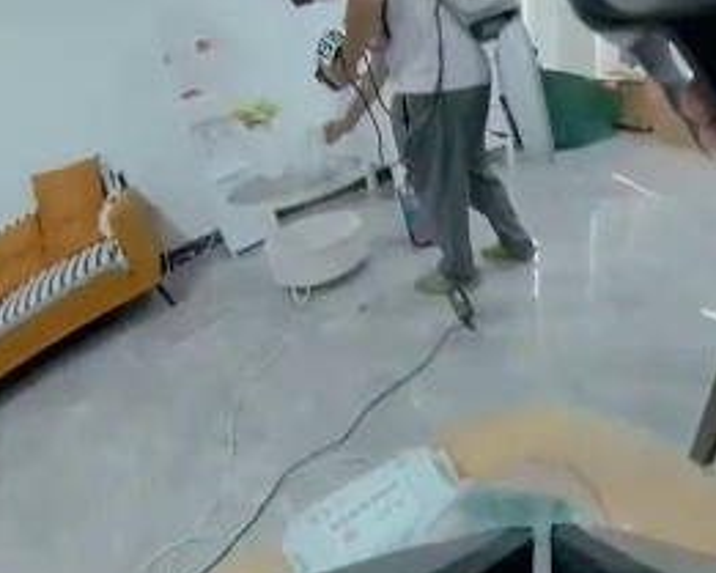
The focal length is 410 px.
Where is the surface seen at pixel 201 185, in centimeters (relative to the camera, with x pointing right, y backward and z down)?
(-94.4, -262.4, -59.6)

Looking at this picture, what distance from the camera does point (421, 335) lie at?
144.6cm

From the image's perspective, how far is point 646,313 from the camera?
3.889ft

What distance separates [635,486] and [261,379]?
1.330m

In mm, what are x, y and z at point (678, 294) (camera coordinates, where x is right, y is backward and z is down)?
(1154, -1209, 6)

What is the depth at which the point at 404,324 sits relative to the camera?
1.525m

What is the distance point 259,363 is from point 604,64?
439.6 centimetres

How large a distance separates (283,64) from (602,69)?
10.710 feet

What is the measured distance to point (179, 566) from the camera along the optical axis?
3.244ft

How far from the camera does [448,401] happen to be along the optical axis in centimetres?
115.5

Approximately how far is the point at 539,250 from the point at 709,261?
771 millimetres

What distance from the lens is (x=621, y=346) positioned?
43.32 inches

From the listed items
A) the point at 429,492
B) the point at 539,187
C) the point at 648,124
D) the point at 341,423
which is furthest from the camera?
the point at 648,124

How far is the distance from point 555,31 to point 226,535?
4315mm

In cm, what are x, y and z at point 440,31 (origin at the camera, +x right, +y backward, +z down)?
(18.2, -110.4, -73.0)

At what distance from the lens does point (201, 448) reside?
131.7cm

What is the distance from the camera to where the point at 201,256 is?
8.903 feet

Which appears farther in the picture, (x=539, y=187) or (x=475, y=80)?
(x=539, y=187)

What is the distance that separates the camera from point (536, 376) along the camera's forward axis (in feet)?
3.677

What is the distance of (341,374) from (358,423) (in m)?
0.236

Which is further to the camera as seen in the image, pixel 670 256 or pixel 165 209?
pixel 165 209

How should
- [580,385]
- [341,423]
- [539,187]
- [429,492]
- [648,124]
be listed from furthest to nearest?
[648,124], [539,187], [341,423], [580,385], [429,492]

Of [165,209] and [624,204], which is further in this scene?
[165,209]
